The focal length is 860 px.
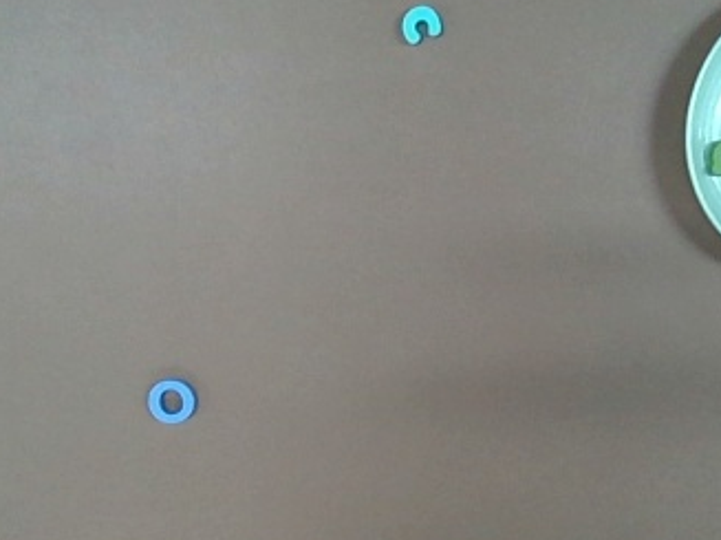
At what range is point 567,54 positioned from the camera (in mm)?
587

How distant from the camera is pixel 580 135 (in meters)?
0.594

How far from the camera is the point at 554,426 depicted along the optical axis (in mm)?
619

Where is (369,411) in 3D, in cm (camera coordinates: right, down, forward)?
(0.6, 10.3, 61.5)

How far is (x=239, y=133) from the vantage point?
1.934ft

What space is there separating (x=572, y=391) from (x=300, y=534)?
226 mm

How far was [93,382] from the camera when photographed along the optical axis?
1.998 ft

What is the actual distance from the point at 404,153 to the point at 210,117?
134 millimetres

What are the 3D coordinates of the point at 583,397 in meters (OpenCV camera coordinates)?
(0.161, 0.093, 0.617)

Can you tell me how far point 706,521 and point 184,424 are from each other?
396mm

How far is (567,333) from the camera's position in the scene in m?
0.611

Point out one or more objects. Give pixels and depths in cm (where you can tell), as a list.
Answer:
- teal letter (420, 23): 57.9 cm
- blue ring letter (170, 404)

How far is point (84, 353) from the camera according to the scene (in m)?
0.606

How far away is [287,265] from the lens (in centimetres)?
60.2

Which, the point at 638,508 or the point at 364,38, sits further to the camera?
the point at 638,508

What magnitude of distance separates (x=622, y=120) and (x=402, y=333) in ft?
0.692

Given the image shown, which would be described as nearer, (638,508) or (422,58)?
(422,58)
